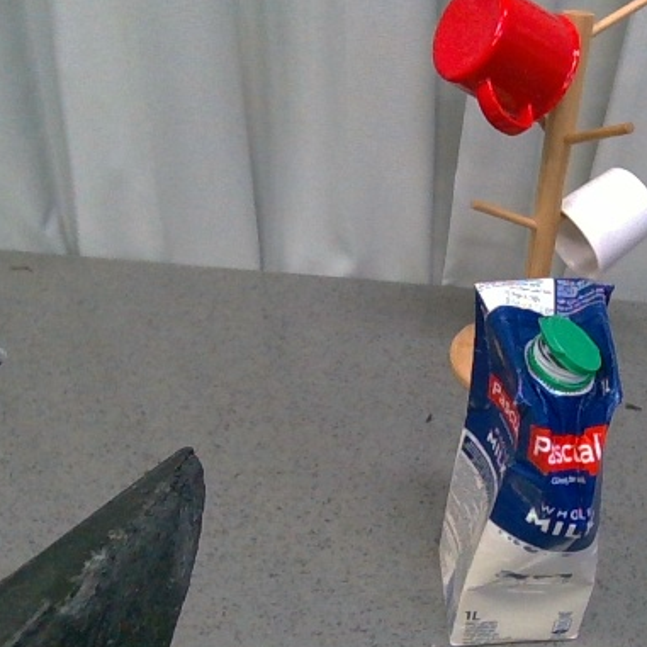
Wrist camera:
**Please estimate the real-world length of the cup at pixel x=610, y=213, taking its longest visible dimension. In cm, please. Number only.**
8.6

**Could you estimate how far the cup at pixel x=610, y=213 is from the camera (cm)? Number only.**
52.2

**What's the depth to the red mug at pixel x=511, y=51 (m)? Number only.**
0.408

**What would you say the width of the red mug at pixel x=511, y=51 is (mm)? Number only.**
92

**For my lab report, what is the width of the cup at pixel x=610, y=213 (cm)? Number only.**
6.1

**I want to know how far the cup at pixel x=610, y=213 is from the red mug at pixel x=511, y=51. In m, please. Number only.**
0.164

